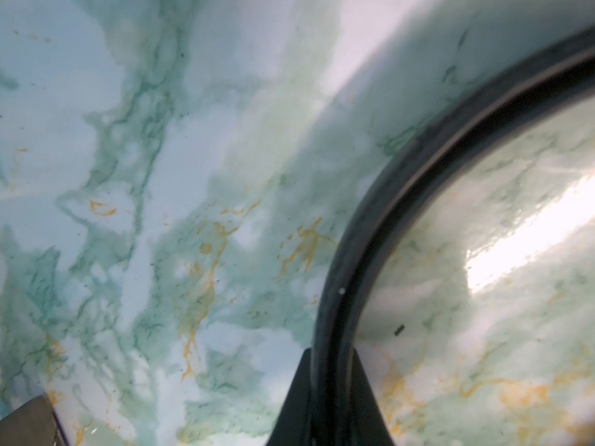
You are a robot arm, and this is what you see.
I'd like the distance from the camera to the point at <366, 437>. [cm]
Approximately 6.0 centimetres.
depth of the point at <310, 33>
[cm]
Approximately 6.9 centimetres.
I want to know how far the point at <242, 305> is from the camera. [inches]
Approximately 4.1 inches.
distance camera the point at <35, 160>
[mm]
Approximately 112 millimetres.
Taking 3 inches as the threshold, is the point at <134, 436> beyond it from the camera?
Yes.
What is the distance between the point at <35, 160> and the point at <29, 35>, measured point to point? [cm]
Approximately 4.1 centimetres.
